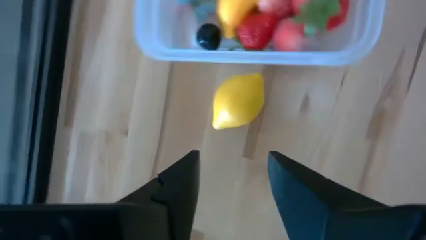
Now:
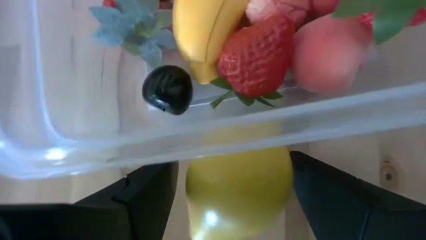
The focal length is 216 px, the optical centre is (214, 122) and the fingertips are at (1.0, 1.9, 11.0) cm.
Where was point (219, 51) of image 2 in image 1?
[240, 22]
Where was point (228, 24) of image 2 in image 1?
[247, 9]
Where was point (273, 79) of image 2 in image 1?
[262, 42]
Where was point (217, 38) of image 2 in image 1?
[240, 15]
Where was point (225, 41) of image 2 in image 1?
[244, 18]
